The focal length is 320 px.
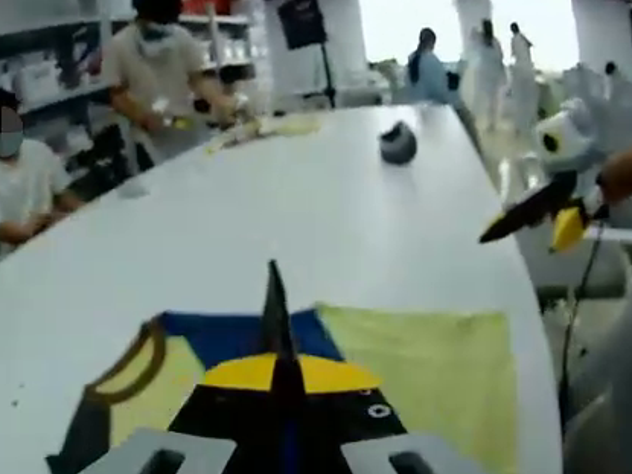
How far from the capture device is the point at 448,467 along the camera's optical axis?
0.052 meters

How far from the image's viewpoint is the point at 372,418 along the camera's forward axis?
0.075 m

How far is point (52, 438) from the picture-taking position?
0.175 metres

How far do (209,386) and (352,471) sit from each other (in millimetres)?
50

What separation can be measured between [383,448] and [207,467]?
1.46 inches

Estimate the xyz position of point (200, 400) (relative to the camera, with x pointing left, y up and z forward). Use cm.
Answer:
(3.1, -4.6, 7.8)

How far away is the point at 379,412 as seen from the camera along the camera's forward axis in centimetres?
7.8

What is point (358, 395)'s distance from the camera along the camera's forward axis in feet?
0.284

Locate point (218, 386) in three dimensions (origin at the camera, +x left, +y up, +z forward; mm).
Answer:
(28, -45, 86)

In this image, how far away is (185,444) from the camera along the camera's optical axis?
0.056 m

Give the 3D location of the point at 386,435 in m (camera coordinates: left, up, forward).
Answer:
(-0.018, -0.049, 0.069)

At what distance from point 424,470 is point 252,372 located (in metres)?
0.061

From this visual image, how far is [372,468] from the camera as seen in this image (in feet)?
0.178

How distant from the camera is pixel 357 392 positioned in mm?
88

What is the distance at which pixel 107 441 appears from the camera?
0.635ft
